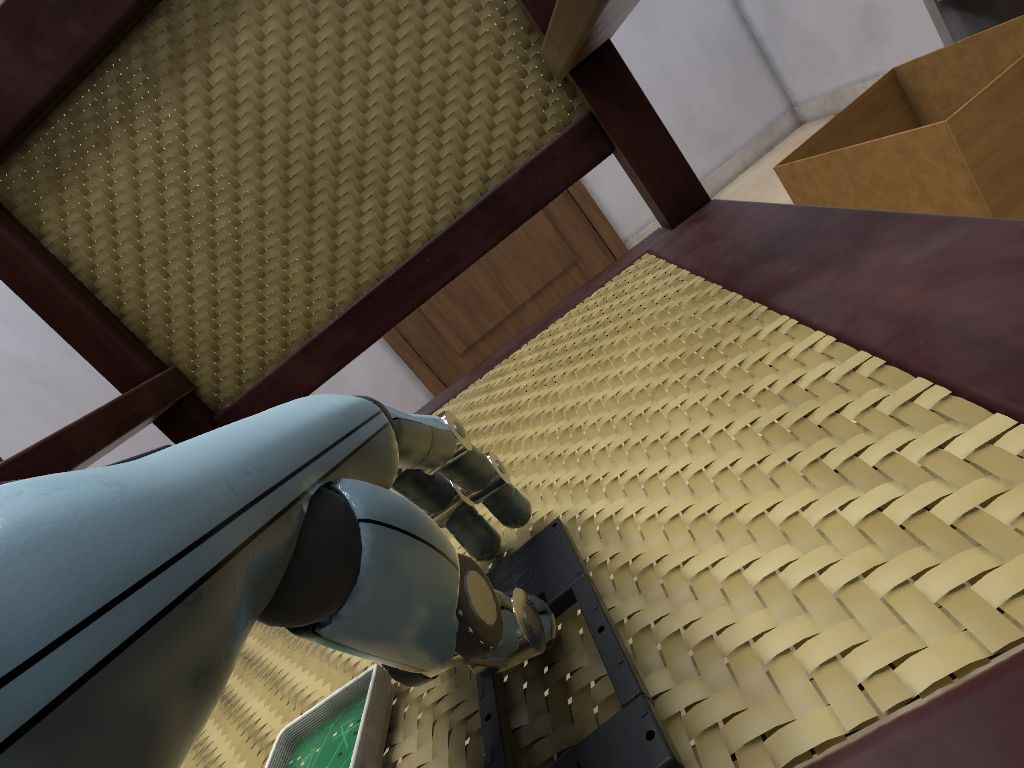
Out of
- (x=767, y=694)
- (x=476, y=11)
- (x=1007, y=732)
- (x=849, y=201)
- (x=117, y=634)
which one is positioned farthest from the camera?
(x=849, y=201)

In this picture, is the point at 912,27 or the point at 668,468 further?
the point at 912,27

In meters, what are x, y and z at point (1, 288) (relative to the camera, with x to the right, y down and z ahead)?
(-1.474, -0.276, 1.710)

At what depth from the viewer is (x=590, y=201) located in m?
2.264

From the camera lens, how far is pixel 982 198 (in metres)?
0.790

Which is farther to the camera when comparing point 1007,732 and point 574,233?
point 574,233

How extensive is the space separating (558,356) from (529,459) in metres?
0.133

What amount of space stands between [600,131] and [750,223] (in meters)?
0.170

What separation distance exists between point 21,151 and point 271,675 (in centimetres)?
48.8

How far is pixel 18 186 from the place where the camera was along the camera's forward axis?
508 millimetres

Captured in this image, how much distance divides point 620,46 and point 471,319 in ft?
3.768

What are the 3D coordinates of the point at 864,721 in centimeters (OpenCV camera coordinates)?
(6.9, 6.6, 11.7)

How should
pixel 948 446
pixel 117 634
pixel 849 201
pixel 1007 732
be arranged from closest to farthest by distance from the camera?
pixel 117 634 < pixel 1007 732 < pixel 948 446 < pixel 849 201

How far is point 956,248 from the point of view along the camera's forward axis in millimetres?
216

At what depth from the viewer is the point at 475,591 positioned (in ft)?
0.448

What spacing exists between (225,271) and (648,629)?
50.1 cm

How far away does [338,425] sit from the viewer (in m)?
0.124

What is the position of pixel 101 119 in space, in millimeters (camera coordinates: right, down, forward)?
(-341, -220, 492)

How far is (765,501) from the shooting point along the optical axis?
179mm

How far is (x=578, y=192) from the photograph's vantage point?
2.250m

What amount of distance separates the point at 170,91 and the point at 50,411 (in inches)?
56.51

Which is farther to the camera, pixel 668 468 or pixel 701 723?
pixel 668 468

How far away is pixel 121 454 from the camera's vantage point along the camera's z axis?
65.42 inches
